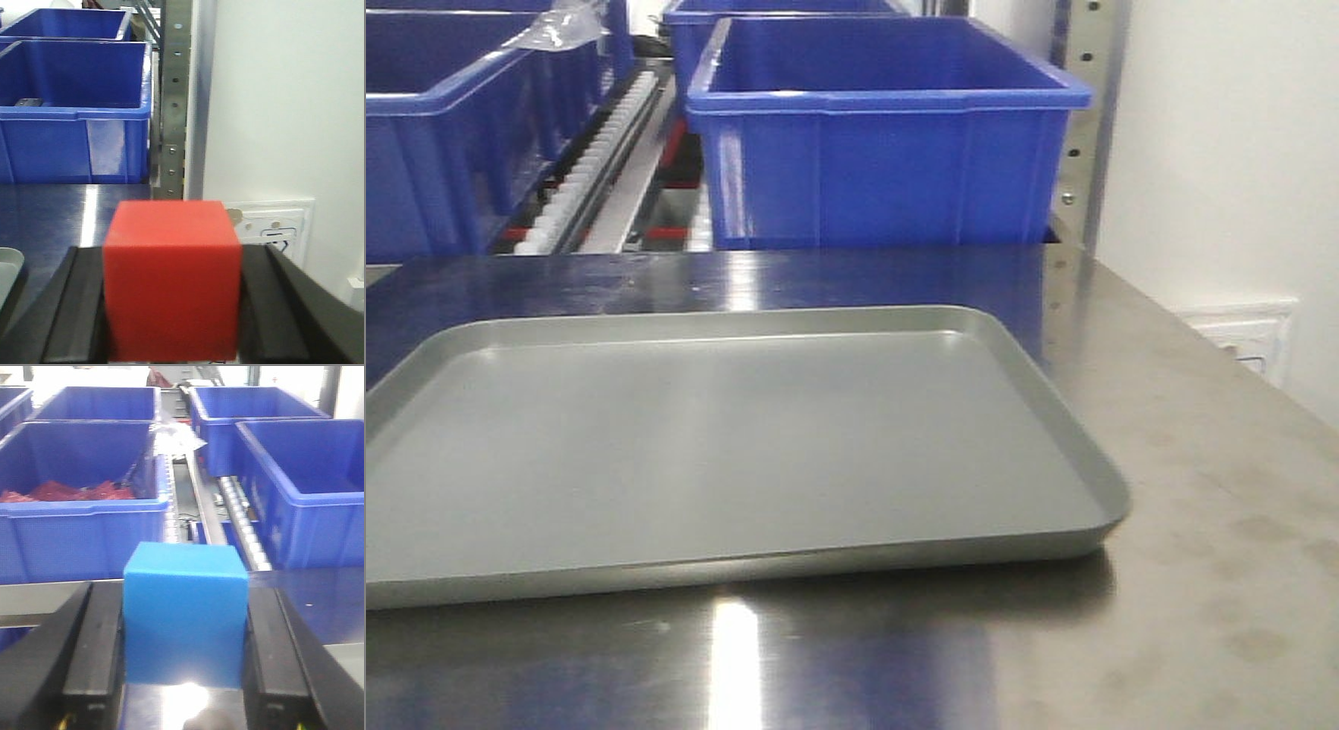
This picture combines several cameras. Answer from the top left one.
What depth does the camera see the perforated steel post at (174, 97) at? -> Approx. 70.4cm
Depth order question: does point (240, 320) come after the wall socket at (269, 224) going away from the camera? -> No
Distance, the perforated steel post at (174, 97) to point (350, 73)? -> Approx. 34.8cm
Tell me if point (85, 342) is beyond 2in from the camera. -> Yes
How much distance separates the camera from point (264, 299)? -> Approx. 8.4cm
